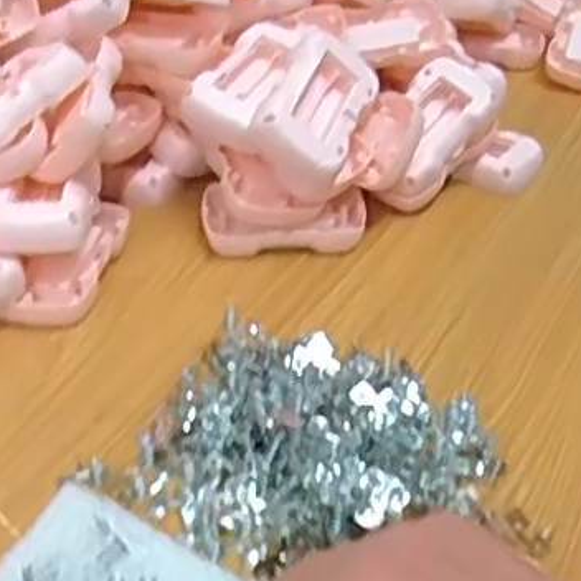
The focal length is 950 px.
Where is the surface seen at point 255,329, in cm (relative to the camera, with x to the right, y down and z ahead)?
(-1.7, 1.9, 47.2)

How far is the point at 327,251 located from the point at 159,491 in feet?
0.602

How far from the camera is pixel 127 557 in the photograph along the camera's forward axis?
35.4cm

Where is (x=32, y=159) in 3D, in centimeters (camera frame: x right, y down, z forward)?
(-12.9, -6.6, 47.3)

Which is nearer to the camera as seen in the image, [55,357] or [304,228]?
[55,357]

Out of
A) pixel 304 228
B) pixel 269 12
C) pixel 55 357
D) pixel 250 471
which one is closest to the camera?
pixel 250 471

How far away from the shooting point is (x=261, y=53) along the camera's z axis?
1.751ft

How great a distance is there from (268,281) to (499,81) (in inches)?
7.61

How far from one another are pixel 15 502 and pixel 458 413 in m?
0.189

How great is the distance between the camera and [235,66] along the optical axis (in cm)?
52.0

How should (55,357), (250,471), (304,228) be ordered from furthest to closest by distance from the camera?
(304,228) > (55,357) > (250,471)

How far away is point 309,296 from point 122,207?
122 millimetres

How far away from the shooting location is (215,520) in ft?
1.233

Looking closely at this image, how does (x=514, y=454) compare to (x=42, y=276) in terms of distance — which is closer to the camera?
(x=514, y=454)

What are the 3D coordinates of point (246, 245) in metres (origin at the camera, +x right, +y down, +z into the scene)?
(-0.024, -0.025, 0.517)

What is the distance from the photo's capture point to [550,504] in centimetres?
39.0

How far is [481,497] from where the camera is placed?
383mm

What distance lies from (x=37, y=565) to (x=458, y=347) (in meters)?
0.215

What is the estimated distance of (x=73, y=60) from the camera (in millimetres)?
488

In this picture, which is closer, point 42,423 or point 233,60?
point 42,423

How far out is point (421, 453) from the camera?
1.292ft

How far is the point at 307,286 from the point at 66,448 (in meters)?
0.151

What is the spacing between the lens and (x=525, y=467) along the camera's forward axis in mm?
405
